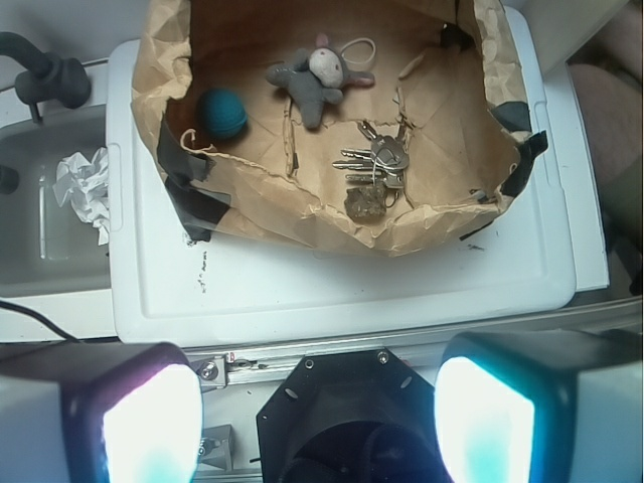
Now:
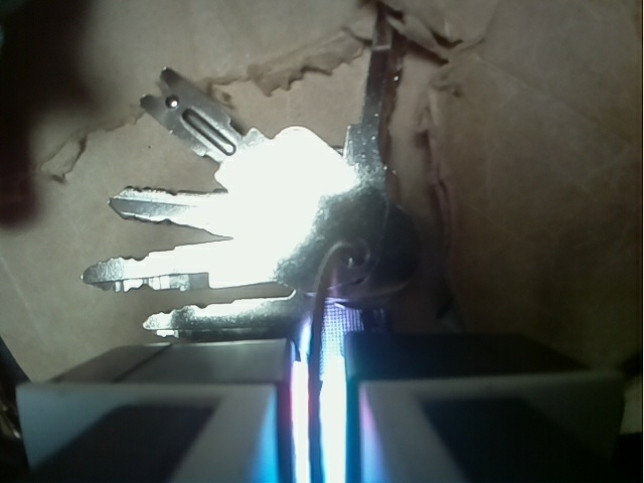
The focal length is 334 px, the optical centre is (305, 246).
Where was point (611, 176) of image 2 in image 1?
[445, 162]
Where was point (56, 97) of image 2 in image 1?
[332, 110]
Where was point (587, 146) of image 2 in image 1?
[440, 154]
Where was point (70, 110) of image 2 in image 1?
[334, 114]
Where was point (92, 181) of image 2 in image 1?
[333, 129]
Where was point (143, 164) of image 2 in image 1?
[346, 130]
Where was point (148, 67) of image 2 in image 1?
[354, 112]
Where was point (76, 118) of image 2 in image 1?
[335, 116]
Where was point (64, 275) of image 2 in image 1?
[319, 146]
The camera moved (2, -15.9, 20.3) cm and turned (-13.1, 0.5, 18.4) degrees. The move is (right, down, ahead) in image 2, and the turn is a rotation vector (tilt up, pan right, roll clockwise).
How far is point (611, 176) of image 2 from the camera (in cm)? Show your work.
In image 1: (445, 162)
Lens distortion: too large to triangulate
Depth by eye ≈ 6.1 cm
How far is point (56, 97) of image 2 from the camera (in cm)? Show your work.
In image 1: (332, 110)
Lens distortion: too large to triangulate
Depth by eye ≈ 6.1 cm
